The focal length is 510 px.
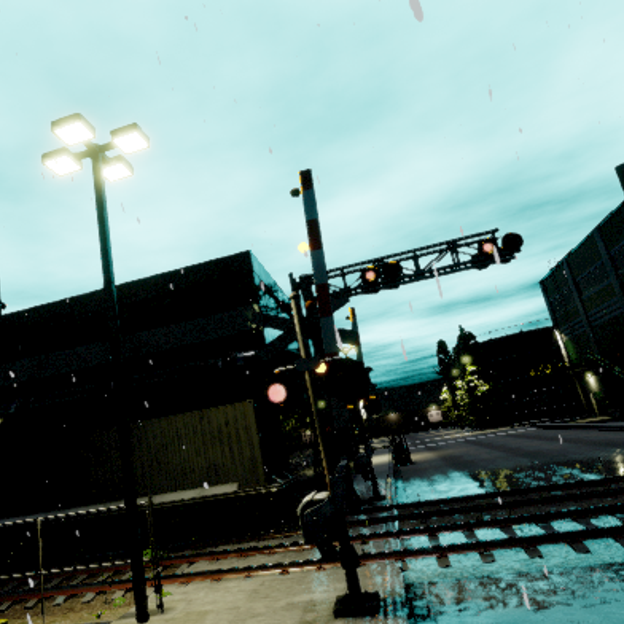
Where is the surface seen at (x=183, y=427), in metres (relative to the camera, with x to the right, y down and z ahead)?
(-4.32, 3.82, 16.34)

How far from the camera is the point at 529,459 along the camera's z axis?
2893 cm

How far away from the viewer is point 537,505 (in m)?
14.9

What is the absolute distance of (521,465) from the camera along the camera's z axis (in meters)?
26.6

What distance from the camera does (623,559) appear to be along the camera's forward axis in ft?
31.9

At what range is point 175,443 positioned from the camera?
1627 cm

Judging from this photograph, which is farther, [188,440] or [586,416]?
[586,416]

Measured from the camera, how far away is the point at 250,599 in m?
9.45

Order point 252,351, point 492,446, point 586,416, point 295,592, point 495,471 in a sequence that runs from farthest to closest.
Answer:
1. point 586,416
2. point 492,446
3. point 495,471
4. point 252,351
5. point 295,592

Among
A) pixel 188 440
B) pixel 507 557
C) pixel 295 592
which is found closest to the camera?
pixel 295 592

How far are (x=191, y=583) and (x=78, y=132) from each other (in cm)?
1023

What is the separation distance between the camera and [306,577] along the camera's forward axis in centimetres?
1049

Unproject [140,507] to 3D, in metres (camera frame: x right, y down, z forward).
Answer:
(-5.57, 6.27, 15.72)

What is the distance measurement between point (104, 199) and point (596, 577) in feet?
38.1

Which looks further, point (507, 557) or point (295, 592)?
point (507, 557)

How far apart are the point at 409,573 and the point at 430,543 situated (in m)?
2.12

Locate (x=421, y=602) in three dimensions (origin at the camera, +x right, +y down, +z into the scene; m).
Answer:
(1.69, 4.78, 8.78)

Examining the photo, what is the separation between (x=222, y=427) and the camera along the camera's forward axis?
1618cm

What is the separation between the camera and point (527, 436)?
47.0m

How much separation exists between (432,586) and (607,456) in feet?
62.0

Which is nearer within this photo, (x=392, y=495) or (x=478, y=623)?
(x=478, y=623)

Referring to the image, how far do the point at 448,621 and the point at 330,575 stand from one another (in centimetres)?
294

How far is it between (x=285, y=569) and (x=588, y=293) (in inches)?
1819
